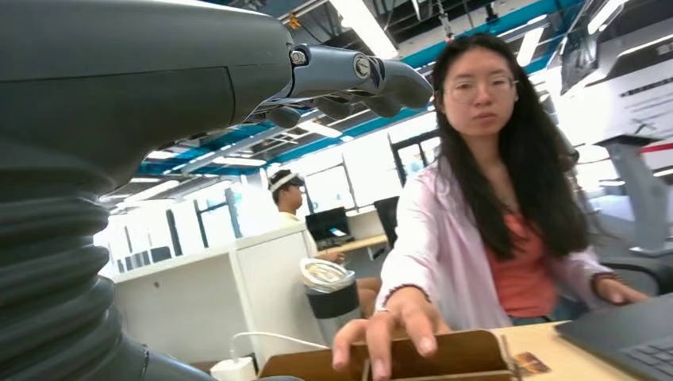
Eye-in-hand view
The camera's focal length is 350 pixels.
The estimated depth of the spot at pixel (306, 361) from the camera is 27.9 centimetres.
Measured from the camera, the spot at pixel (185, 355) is 76.8 centimetres away.
